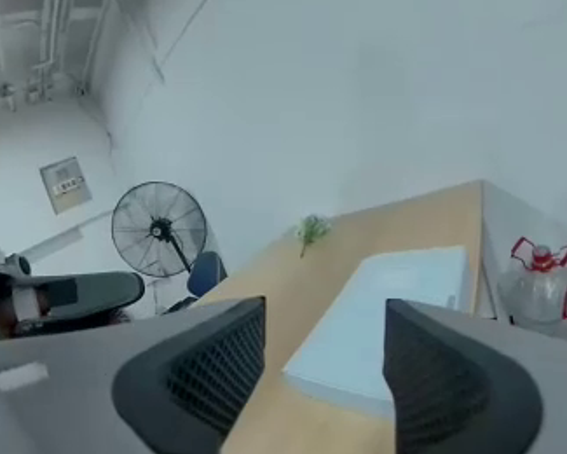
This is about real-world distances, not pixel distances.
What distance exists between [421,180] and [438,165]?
100mm

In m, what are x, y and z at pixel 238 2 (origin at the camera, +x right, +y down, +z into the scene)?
(-0.292, -1.191, 1.130)

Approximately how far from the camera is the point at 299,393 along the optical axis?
0.477 meters

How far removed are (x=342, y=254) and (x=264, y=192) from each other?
826 millimetres

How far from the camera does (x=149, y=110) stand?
82.77 inches

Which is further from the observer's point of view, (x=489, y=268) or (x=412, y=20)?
(x=489, y=268)

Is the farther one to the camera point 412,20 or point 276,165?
point 276,165

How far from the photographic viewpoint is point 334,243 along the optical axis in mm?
1050

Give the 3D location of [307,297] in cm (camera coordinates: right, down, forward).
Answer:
(6.9, 21.0, 78.6)

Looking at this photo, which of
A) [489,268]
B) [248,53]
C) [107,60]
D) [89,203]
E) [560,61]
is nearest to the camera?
[560,61]

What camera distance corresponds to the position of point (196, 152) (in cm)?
190.1

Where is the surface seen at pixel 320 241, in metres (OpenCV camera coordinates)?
(0.157, 0.067, 1.153)

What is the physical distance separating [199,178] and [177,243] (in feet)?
2.583

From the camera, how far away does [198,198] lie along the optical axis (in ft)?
7.046

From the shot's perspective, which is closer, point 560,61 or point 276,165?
point 560,61

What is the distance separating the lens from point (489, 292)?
1017mm

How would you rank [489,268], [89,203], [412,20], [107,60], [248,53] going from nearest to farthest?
[412,20]
[489,268]
[248,53]
[107,60]
[89,203]

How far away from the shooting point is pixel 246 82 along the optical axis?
52.38 inches

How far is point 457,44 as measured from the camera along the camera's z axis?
0.650 m

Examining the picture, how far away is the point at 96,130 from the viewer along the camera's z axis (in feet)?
9.586

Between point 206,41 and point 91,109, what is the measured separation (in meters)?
2.536

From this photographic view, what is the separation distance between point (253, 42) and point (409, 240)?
1226 mm

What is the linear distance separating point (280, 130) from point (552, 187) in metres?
1.256
